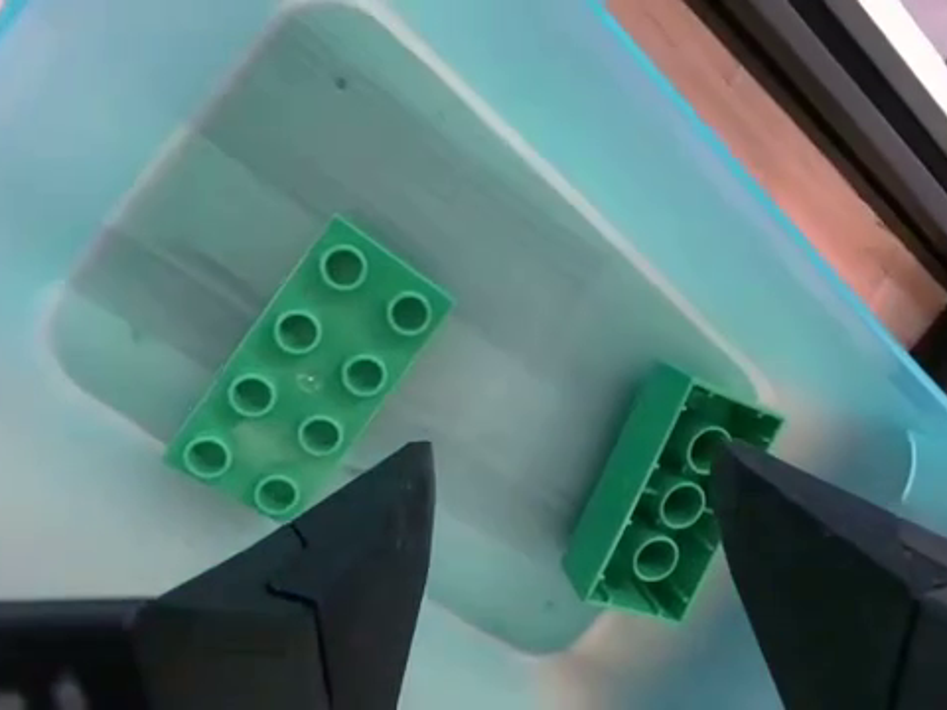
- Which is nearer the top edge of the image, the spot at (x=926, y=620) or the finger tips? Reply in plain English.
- The finger tips are nearer the top of the image than the spot at (x=926, y=620).
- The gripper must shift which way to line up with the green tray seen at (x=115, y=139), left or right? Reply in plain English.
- Should be left.
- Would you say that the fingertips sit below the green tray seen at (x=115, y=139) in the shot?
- Yes.
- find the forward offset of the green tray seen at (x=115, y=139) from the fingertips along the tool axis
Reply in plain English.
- Estimated 0.048 meters.
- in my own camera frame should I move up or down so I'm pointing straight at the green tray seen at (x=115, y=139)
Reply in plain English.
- The answer is up.
